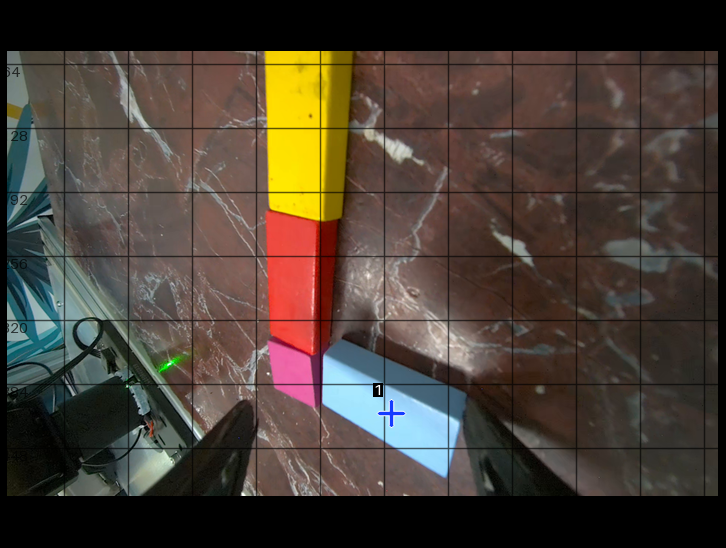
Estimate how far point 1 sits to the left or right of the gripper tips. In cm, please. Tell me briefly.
1.3 cm right, roughly.
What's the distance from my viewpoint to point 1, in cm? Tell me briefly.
I'd estimate 10.2 cm.
